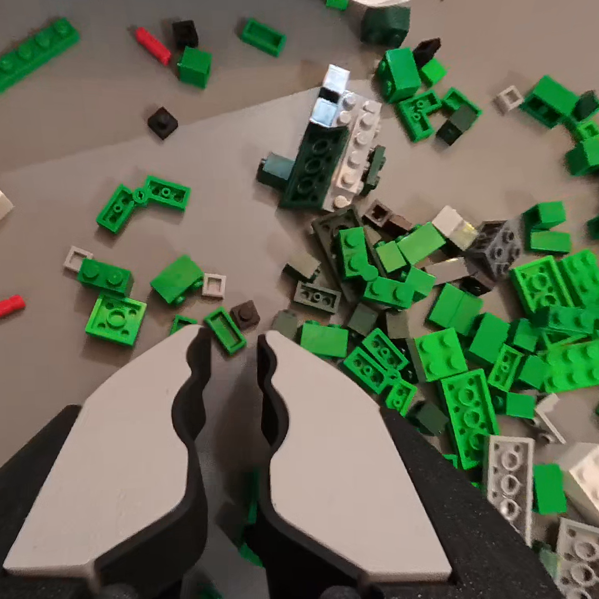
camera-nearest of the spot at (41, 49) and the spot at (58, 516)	the spot at (58, 516)
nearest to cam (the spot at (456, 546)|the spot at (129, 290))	the spot at (456, 546)
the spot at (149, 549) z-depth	5.8 cm
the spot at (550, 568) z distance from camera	14.5 cm
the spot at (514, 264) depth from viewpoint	18.3 cm
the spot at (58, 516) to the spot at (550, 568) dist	15.9 cm
